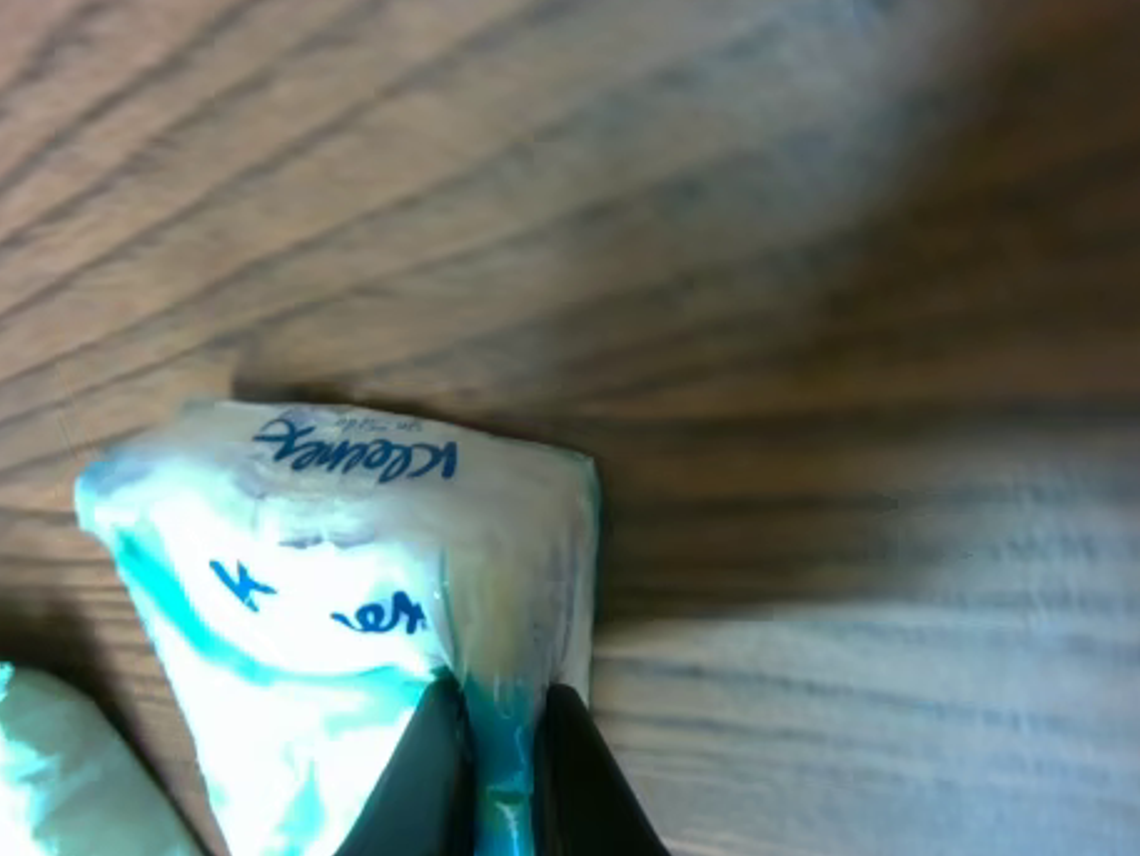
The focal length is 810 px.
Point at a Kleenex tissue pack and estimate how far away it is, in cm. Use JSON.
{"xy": [352, 545], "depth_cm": 8.1}
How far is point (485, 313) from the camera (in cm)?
8.4
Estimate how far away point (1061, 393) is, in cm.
6.5
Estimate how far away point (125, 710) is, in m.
0.176
